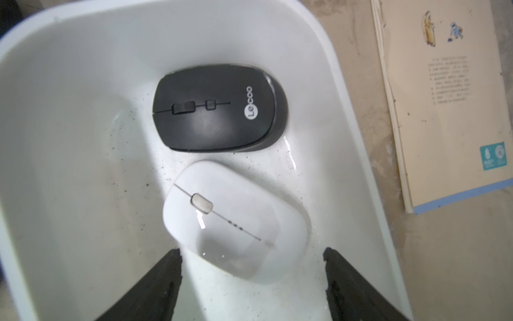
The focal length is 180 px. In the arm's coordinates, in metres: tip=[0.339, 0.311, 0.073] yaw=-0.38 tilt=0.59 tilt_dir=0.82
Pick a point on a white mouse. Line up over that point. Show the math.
White mouse: pixel (244, 230)
Where the gripper would land: (244, 240)
Error right in the image: about 0.000 m
Error up in the image: about 0.005 m
Image right, in the arm's axes = (cos(yaw), sin(yaw)) = (cos(-0.38), sin(-0.38)) = (0.929, -0.371)
Image up, in the arm's axes = (-sin(yaw), cos(yaw)) = (0.371, 0.929)
Move = error right * image right + error up * image up = 0.000 * (0.929, -0.371) + 0.005 * (0.371, 0.929) = (0.002, 0.005) m
Target = tip + move = (0.339, 0.311) + (0.002, 0.005) = (0.341, 0.316) m
Length of the move = sqrt(0.002^2 + 0.005^2) = 0.005 m
Lined up before the move (within 0.02 m)? 0.005 < 0.02, so yes
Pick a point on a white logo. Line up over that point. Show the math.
White logo: pixel (250, 110)
Where the gripper would land: (244, 240)
Error right in the image: about 0.001 m
Error up in the image: about 0.083 m
Image right, in the arm's axes = (cos(yaw), sin(yaw)) = (cos(-0.38), sin(-0.38)) = (0.929, -0.371)
Image up, in the arm's axes = (-sin(yaw), cos(yaw)) = (0.371, 0.929)
Move = error right * image right + error up * image up = 0.001 * (0.929, -0.371) + 0.083 * (0.371, 0.929) = (0.032, 0.077) m
Target = tip + move = (0.339, 0.311) + (0.032, 0.077) = (0.371, 0.388) m
Length of the move = sqrt(0.032^2 + 0.077^2) = 0.083 m
Lined up before the move (within 0.02 m)? 0.083 >= 0.02, so no
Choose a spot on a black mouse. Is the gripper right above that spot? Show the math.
Black mouse: pixel (221, 109)
Where the gripper would land: (244, 240)
Error right in the image: about -0.018 m
Error up in the image: about 0.083 m
Image right, in the arm's axes = (cos(yaw), sin(yaw)) = (cos(-0.38), sin(-0.38)) = (0.929, -0.371)
Image up, in the arm's axes = (-sin(yaw), cos(yaw)) = (0.371, 0.929)
Move = error right * image right + error up * image up = -0.018 * (0.929, -0.371) + 0.083 * (0.371, 0.929) = (0.014, 0.084) m
Target = tip + move = (0.339, 0.311) + (0.014, 0.084) = (0.353, 0.395) m
Length of the move = sqrt(0.014^2 + 0.084^2) = 0.085 m
Lined up (within 0.02 m)? 0.085 >= 0.02, so no
